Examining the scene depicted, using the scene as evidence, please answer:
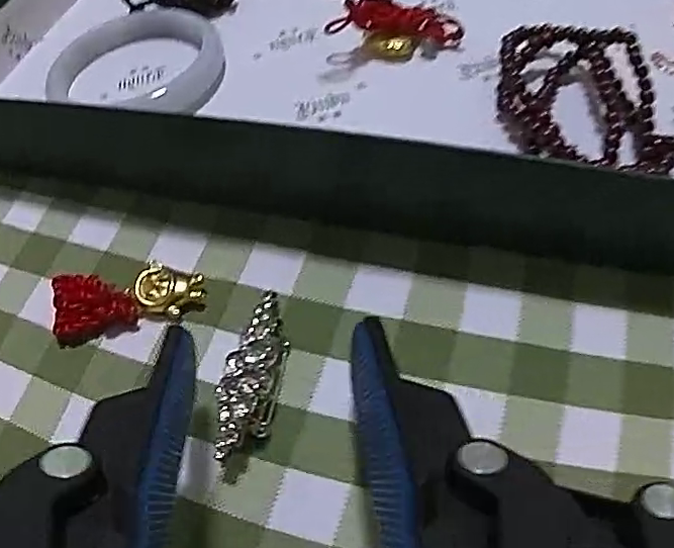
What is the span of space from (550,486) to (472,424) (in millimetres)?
62

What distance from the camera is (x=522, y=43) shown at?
201 mm

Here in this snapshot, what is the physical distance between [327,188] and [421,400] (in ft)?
0.251

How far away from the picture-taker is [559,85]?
0.645 ft

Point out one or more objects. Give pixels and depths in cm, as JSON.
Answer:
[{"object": "rhinestone brooch", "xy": [249, 384], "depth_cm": 14.0}]

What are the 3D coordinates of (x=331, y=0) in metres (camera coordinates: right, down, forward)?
(-0.001, -0.113, 0.241)

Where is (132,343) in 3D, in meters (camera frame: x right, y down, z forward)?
(-0.052, 0.019, 0.154)

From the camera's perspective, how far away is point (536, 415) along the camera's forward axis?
0.450 ft

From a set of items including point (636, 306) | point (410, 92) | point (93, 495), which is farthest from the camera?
point (410, 92)

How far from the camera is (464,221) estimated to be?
157 mm

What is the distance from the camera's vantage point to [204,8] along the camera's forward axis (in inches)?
9.42

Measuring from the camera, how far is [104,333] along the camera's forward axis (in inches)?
6.17

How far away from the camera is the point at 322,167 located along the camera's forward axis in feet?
0.499

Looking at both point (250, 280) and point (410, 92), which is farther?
point (410, 92)

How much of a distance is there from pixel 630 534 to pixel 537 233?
9.6cm

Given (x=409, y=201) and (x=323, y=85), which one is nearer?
(x=409, y=201)

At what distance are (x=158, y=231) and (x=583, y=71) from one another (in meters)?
0.157

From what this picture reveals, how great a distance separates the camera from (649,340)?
0.474 ft
